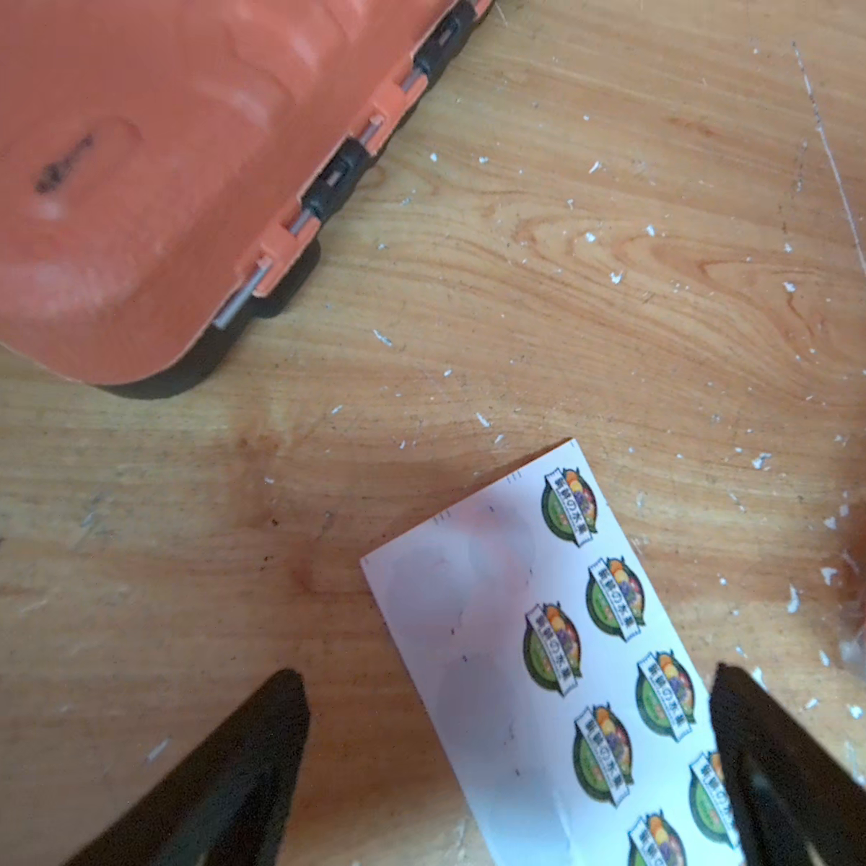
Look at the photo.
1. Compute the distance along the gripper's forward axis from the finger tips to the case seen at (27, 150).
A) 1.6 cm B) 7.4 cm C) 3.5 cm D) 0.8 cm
C) 3.5 cm
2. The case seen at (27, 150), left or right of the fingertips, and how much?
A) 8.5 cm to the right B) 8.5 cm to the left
B) 8.5 cm to the left
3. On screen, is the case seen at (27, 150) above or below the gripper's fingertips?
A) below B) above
B) above
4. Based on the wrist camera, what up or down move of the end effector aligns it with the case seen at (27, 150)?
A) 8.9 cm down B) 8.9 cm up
B) 8.9 cm up
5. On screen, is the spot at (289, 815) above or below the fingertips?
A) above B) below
B) below
